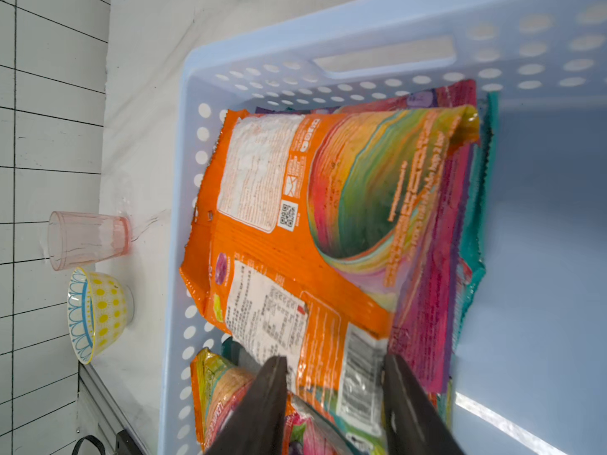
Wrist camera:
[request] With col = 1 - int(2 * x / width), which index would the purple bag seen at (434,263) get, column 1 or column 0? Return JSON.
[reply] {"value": "column 0"}
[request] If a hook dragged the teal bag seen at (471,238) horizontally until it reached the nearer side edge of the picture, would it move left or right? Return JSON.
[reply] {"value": "right"}
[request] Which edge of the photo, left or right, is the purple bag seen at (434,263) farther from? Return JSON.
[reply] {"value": "left"}
